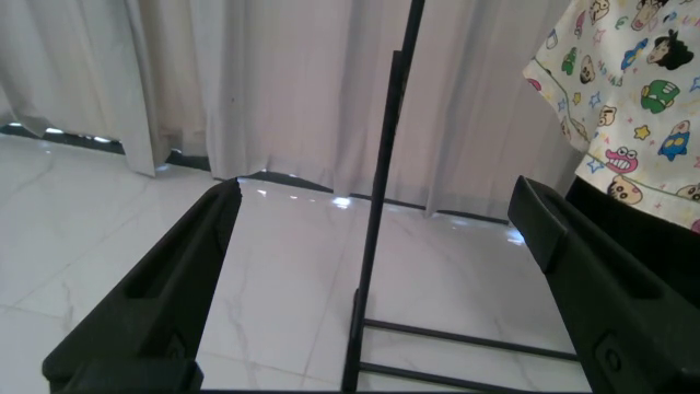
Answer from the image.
the depth at the spot at (623, 134)? Answer: about 0.59 metres
For the log: distance between the spot at (526, 153) and the spot at (408, 255)? Answer: about 0.67 metres
Tell me how far into the scene the spot at (36, 59) sits, measured from the camera. Answer: about 1.52 metres
distance from the spot at (526, 162) to the spot at (448, 36)? Answer: about 0.62 metres
For the spot at (526, 162) and the spot at (406, 269), whose distance to the camera is larger? Answer: the spot at (526, 162)
